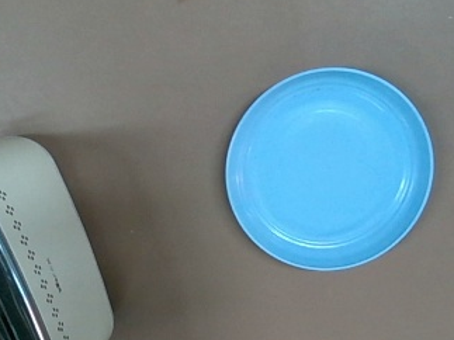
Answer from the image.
[request] Would panning the wrist camera slightly right bring the blue plate at (331, 160) nearer the image centre?
[reply] Yes
[request] Were the blue plate at (331, 160) exchanged with an item placed at the very middle of the picture, in which direction, left or right, would the item be carried?
[reply] Right
